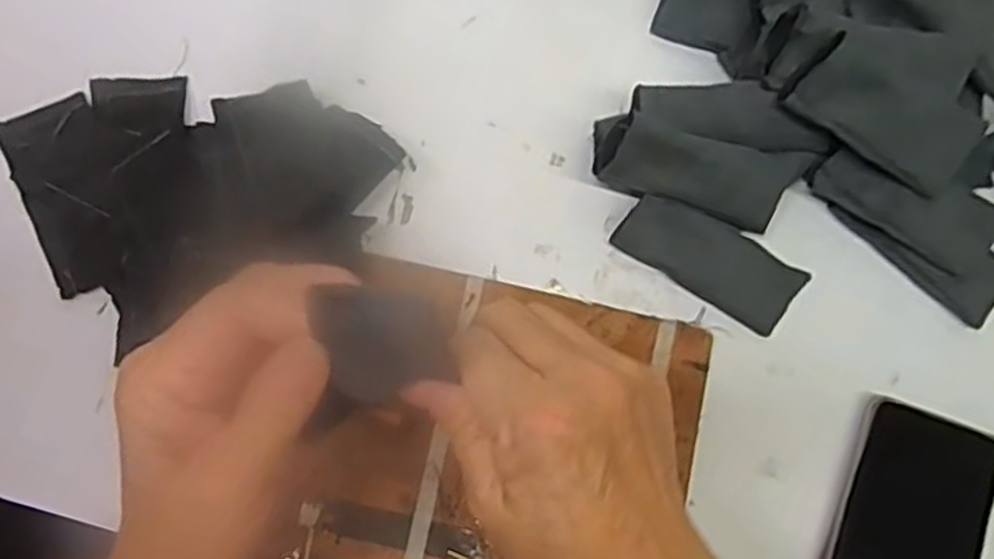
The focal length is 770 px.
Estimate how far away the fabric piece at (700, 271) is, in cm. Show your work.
Opposite edges: (629, 211), (787, 306)
True size ≈ 10.4 cm
Size in the image = √((787 − 629)² + (306 − 211)²) = 184 px
Depth = focal length × true size ÷ size in the image = 770 × 10.4 ÷ 184 = 43.5 cm
